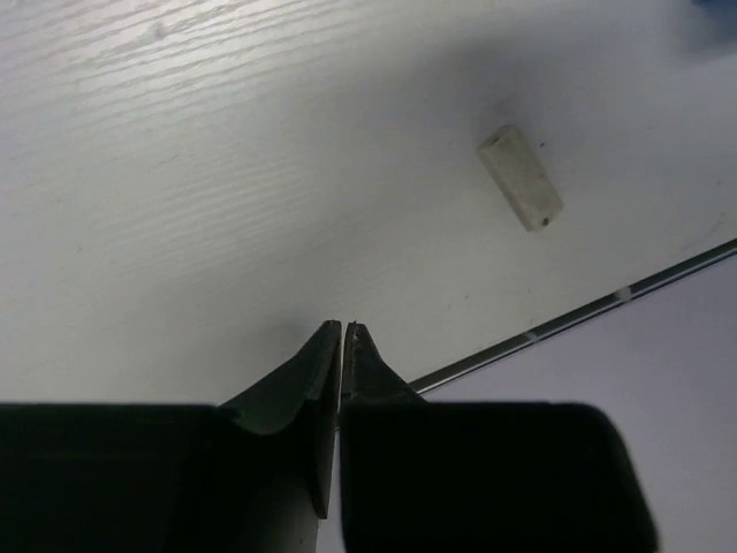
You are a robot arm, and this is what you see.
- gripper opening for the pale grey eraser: 2 centimeters
